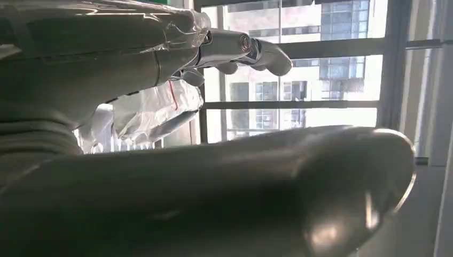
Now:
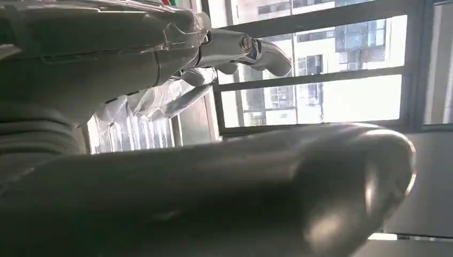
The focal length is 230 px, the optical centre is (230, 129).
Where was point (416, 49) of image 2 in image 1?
[391, 86]
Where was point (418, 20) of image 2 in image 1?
[392, 60]
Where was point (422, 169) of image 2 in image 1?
hidden
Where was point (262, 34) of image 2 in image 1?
hidden
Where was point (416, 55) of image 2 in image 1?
[390, 92]
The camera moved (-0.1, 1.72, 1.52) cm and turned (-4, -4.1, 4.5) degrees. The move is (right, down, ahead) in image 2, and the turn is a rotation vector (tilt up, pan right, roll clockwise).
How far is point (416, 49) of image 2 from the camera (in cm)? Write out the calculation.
Match in image 1: (391, 86)
Lens distortion: small
Corrected for the turn = (391, 86) rotated by (4, 4.1, -4.5) degrees = (415, 52)
Parallax in y = 52 − 49 = 3 px, too small to triangulate
Estimated depth ≈ 150.5 cm
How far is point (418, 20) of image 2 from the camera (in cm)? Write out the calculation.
Match in image 1: (392, 60)
Lens distortion: small
Corrected for the turn = (392, 60) rotated by (4, 4.1, -4.5) degrees = (416, 23)
Parallax in y = 23 − 20 = 3 px, too small to triangulate
Estimated depth ≈ 147.5 cm
